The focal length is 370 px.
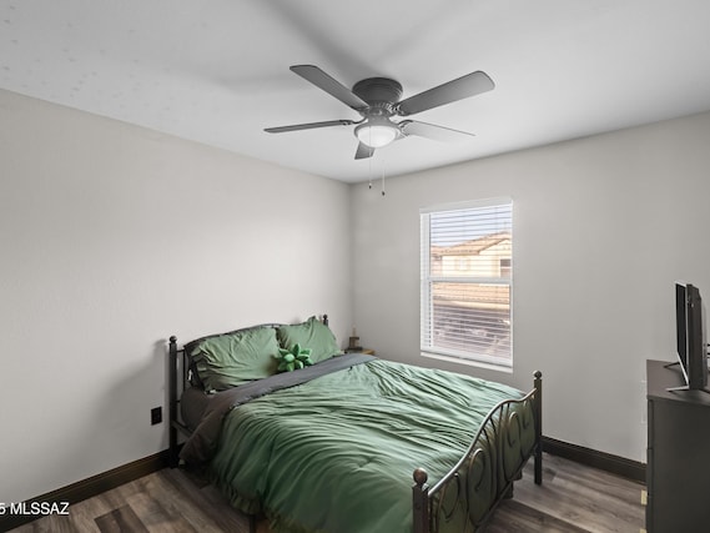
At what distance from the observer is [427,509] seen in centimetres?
131

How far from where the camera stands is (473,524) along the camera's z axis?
5.41 feet

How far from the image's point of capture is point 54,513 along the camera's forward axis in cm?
220

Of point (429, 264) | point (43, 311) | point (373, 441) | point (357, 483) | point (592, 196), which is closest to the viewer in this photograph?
point (357, 483)

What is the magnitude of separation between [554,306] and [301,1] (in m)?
2.72

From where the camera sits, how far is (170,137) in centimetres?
281

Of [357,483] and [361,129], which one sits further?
[361,129]

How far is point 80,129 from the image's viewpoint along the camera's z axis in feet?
7.78

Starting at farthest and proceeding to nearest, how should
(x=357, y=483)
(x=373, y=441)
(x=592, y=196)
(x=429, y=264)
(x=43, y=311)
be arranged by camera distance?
(x=429, y=264) > (x=592, y=196) > (x=43, y=311) > (x=373, y=441) > (x=357, y=483)

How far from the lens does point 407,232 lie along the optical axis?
3.87 metres

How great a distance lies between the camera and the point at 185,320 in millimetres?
2881

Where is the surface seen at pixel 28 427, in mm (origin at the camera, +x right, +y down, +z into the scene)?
(-1905, 939, 2160)

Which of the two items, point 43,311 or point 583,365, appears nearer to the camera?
point 43,311

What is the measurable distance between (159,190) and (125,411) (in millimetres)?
1587

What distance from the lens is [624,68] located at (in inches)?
71.8

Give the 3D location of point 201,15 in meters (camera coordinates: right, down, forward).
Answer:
(-0.62, -1.01, 1.49)

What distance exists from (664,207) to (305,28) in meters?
2.57

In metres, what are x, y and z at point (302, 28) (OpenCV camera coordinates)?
(-0.22, -1.00, 1.54)

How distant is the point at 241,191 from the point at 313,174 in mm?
927

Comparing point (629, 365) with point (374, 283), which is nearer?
point (629, 365)

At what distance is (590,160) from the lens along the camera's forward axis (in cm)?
274

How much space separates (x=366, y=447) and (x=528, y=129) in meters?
2.37

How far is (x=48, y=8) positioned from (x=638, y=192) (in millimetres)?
3420
